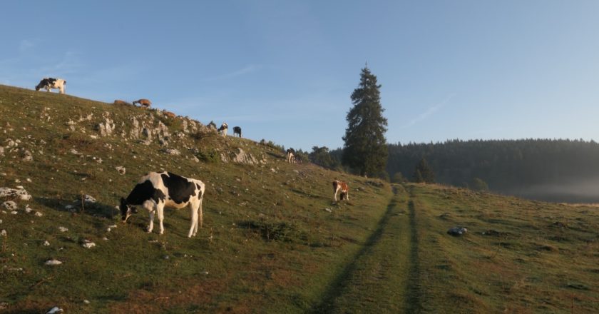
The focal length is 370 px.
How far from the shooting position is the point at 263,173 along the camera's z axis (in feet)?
118

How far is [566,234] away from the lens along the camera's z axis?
26.5m

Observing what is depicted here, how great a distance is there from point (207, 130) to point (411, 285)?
32294mm

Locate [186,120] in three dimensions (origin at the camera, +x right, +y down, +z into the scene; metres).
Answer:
(-12.39, -3.95, 40.31)

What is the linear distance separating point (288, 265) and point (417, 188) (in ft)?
147

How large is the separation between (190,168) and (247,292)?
18.5 meters

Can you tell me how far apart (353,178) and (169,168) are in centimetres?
3083

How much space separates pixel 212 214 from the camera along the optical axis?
19641mm

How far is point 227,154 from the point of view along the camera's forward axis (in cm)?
3769

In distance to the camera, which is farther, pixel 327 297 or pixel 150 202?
pixel 150 202

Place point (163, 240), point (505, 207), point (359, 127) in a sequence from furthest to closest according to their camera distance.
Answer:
1. point (359, 127)
2. point (505, 207)
3. point (163, 240)

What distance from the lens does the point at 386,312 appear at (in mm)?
10914

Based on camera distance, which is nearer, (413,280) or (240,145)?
(413,280)

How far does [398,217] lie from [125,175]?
2018 cm

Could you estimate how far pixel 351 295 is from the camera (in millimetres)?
12203

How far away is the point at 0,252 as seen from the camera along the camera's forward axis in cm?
1080

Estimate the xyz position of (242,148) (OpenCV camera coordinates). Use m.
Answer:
(-6.46, -0.93, 41.94)

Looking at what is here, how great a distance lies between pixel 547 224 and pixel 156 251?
2967 cm

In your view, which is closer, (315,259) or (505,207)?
(315,259)

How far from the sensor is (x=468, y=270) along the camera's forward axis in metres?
16.7

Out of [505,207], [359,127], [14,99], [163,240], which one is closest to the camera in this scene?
[163,240]

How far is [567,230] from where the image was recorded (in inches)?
1091

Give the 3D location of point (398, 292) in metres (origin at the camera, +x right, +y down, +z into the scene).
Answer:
(3.48, 4.73, 12.88)
